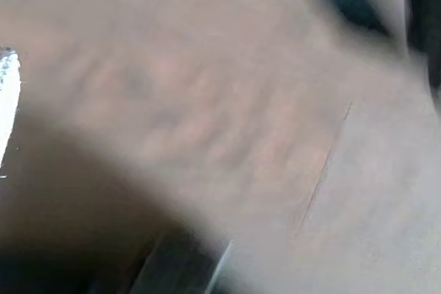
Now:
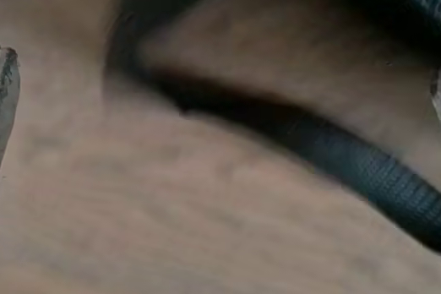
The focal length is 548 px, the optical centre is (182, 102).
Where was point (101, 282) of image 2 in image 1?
[28, 8]
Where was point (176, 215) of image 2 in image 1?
out of view
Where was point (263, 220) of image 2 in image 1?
out of view
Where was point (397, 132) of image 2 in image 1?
out of view
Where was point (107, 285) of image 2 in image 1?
[33, 12]
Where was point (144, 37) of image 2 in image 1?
out of view
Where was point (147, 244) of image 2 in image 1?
out of view
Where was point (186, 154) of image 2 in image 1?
out of view
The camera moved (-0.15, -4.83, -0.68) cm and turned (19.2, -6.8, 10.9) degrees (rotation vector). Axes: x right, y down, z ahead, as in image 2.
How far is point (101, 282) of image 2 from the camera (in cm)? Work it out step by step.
In image 1: (28, 8)
Lens distortion: small
With the camera's turn undone = (28, 8) rotated by (-19.2, 6.8, -10.9) degrees = (98, 217)
Disparity in y = 217 - 282 = -65 px
Pixels from centre = 217 - 102 = 115 px
Depth = (focal length × move down - pixels from centre × move ahead) / disparity = (548 × (-4.83) - 115 × (-0.68)) / (-65) = (-2646.84 - (-78.2)) / (-65) = -2568.64 / (-65) = 39.5 cm
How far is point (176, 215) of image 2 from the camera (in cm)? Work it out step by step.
In image 1: out of view, so can't triangulate
Estimated depth ≈ 33.5 cm
